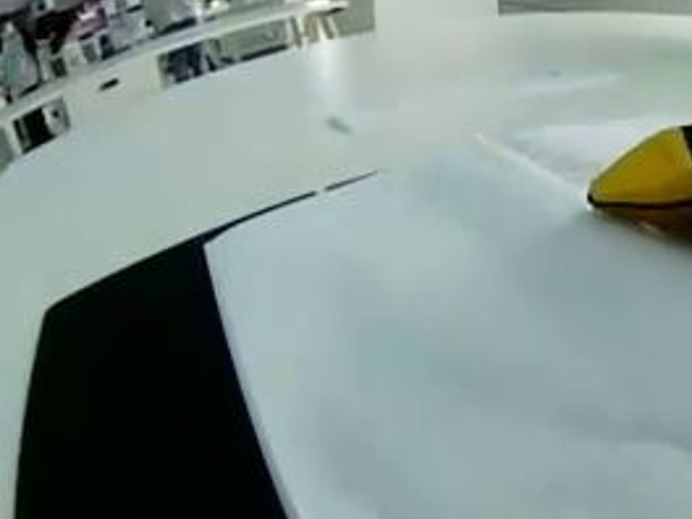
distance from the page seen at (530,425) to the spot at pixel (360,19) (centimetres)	293.9
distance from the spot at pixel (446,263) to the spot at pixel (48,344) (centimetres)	21.9
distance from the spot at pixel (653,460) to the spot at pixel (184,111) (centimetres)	68.9
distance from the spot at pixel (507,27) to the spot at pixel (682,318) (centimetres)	86.3
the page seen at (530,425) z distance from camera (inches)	6.1
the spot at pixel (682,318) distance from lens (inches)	6.9
